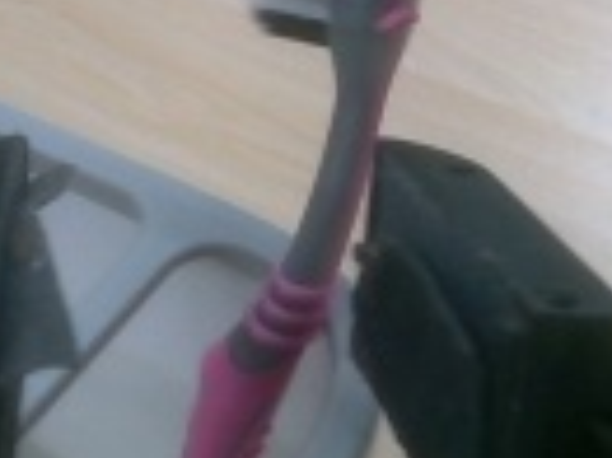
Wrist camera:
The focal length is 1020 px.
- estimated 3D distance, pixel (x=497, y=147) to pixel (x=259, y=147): 7.0 cm
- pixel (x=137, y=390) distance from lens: 14.9 cm
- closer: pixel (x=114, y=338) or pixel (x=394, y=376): pixel (x=394, y=376)
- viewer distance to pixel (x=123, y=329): 13.7 cm
